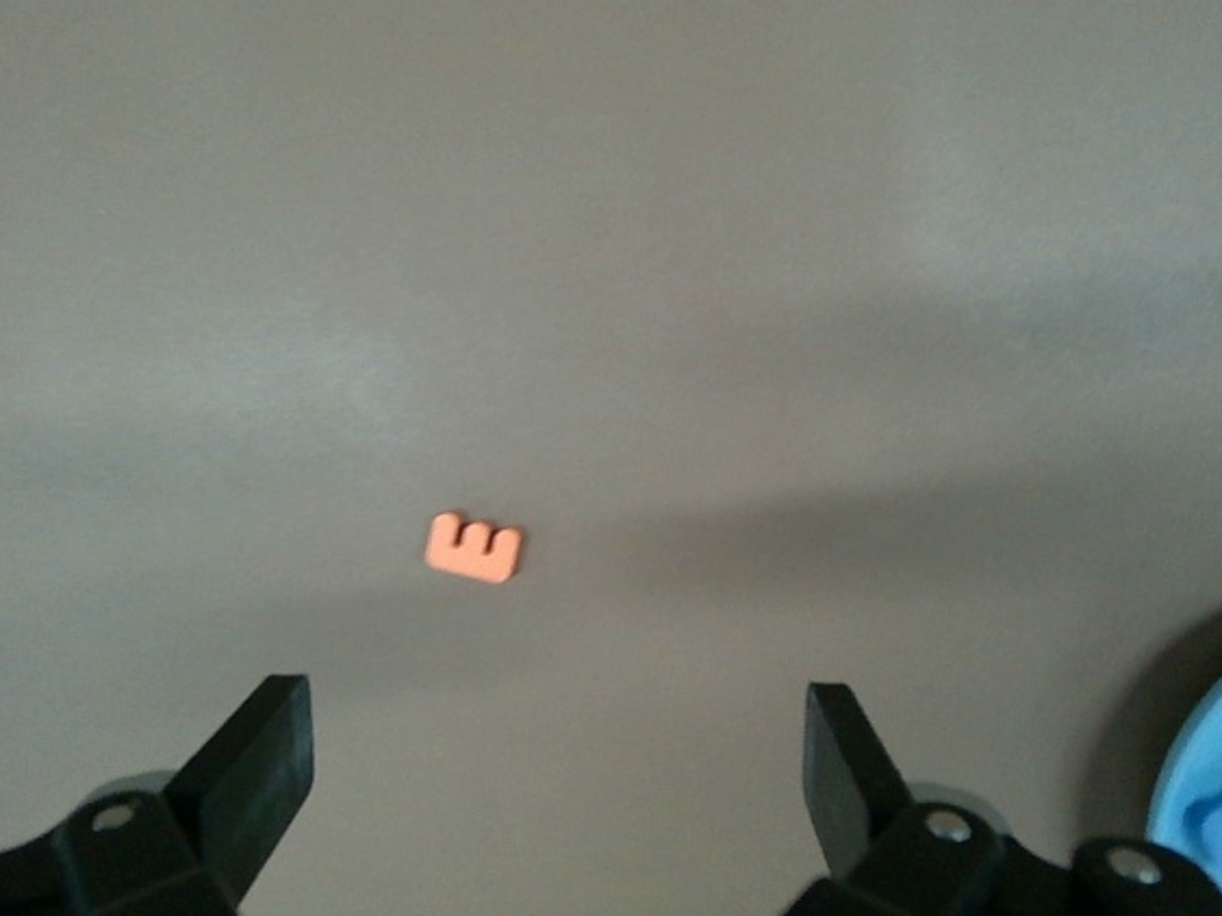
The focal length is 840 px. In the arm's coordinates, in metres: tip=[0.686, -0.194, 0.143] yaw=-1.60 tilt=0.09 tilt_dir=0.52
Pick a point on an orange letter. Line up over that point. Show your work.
Orange letter: at (476, 550)
Going straight down, the gripper lands at: (605, 569)
Error right in the image ≈ -0.046 m
Error up in the image ≈ 0.009 m
Image right, in the arm's axes = (cos(yaw), sin(yaw)) = (cos(-1.60), sin(-1.60)) = (-0.029, -1.000)
Image up, in the arm's axes = (-sin(yaw), cos(yaw)) = (1.000, -0.029)
Move = error right * image right + error up * image up = -0.046 * (-0.029, -1.000) + 0.009 * (1.000, -0.029) = (0.010, 0.046) m
Goal = tip + move = (0.686, -0.194) + (0.010, 0.046) = (0.696, -0.148) m
Distance to move = sqrt(0.010^2 + 0.046^2) = 0.047 m
Lined up already (within 0.02 m)? 0.047 >= 0.02, so no
